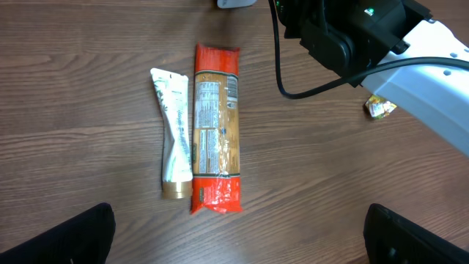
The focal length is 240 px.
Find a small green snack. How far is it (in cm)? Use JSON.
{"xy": [381, 108], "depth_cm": 52.9}
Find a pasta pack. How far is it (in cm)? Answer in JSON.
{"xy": [216, 143], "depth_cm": 40.6}
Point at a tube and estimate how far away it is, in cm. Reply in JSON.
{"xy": [174, 132], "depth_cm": 37.4}
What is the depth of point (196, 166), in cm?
40.5
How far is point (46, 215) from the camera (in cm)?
35.4
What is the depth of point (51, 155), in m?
0.365
